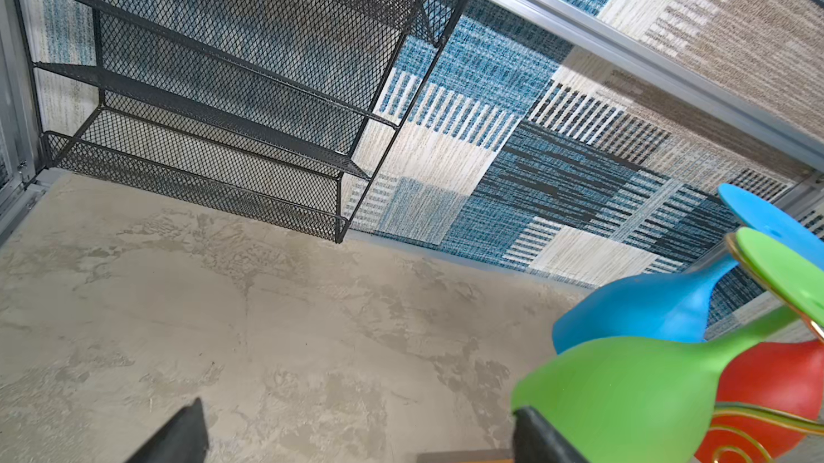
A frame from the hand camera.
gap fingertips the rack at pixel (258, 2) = 44.7 cm
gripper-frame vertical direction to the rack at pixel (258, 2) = up
